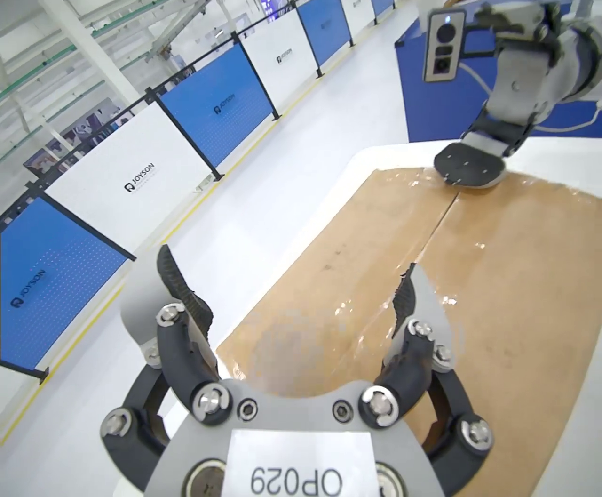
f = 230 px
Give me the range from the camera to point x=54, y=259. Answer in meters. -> Close to 1.964 m.
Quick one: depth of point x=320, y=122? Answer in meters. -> Its depth is about 2.616 m.
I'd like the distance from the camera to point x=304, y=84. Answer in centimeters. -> The depth is 370.9 cm.
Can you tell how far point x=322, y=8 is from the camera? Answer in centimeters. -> 357.9 cm from the camera.
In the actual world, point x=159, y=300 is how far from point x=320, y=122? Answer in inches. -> Looks like 118.2 in.
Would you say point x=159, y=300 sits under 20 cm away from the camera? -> Yep
